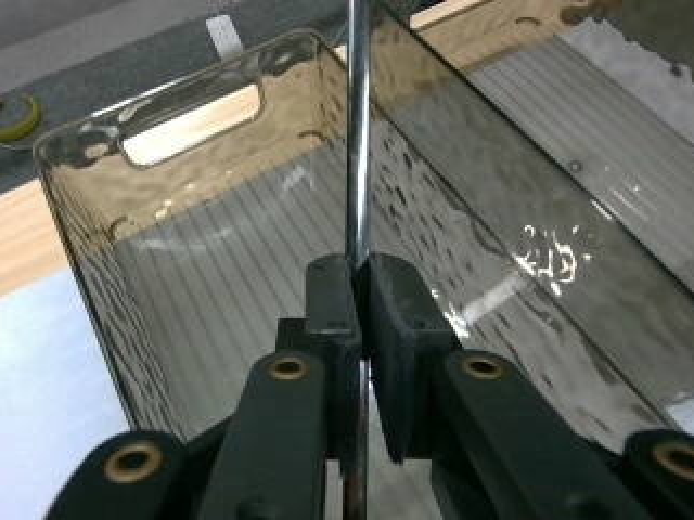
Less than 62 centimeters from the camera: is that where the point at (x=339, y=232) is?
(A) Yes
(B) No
A

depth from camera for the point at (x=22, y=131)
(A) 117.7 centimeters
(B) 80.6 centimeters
A

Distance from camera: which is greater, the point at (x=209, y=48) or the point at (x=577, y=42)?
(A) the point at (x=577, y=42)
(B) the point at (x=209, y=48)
B

